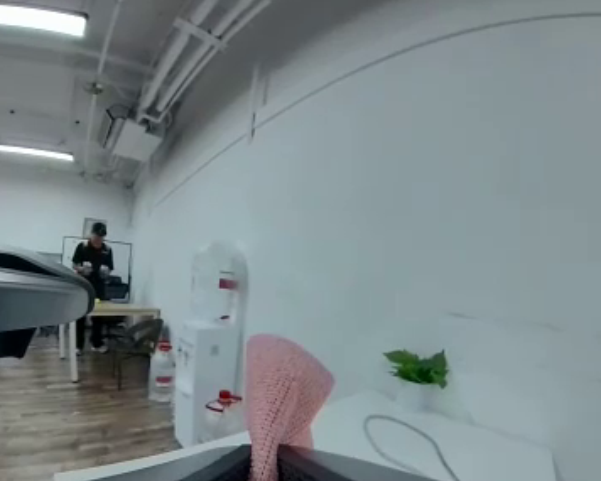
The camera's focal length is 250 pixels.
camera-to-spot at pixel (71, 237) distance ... 3.48 meters.
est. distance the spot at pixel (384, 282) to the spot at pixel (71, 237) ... 4.89 meters.
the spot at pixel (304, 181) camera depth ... 1.31 meters.
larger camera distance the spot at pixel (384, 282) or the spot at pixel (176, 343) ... The spot at pixel (176, 343).
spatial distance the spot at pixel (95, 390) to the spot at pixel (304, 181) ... 2.55 meters.
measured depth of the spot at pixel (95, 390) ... 1.66 meters.
